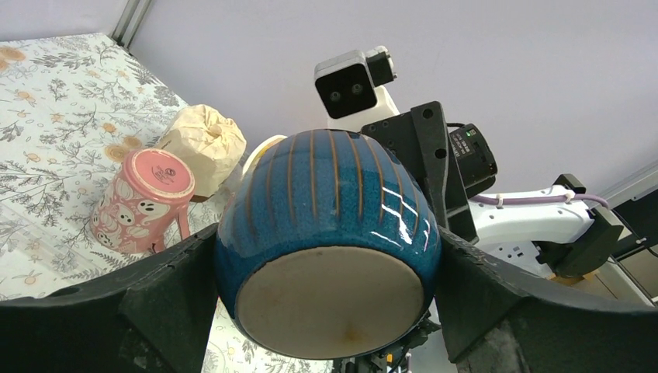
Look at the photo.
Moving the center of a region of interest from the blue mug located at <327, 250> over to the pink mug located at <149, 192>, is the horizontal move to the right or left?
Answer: left
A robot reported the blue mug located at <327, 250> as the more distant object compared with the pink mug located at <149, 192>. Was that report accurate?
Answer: no
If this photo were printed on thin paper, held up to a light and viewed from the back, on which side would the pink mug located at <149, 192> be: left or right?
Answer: right
